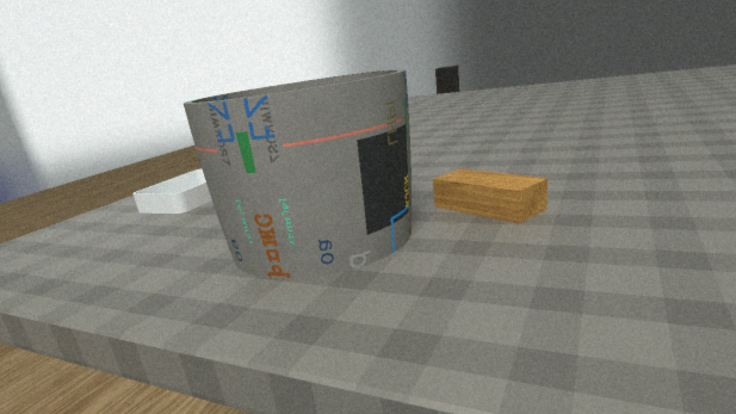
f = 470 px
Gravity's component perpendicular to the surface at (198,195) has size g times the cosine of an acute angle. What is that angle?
90°

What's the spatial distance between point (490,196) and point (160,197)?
30.7 cm

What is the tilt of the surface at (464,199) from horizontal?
90°

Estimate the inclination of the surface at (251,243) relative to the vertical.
5°

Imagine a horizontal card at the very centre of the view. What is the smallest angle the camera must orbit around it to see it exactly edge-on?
17°

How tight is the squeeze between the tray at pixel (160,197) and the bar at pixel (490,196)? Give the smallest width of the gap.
23.7 cm

